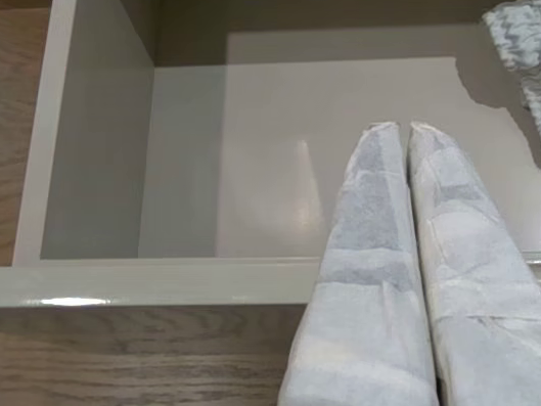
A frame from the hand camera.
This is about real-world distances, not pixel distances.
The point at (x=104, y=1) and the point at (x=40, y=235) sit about 181 mm from each other.
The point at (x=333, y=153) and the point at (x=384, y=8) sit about 142 mm from each other.
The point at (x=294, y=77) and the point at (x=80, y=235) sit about 228 mm from each other.
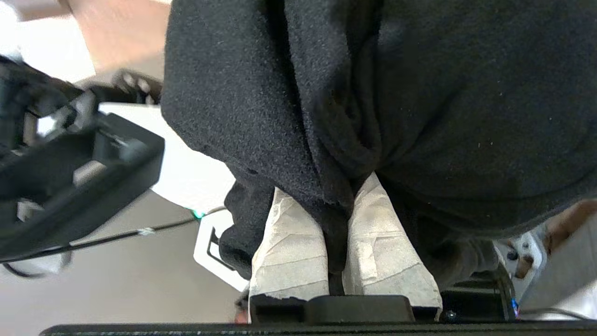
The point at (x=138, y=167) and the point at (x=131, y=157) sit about 11 mm from each other.
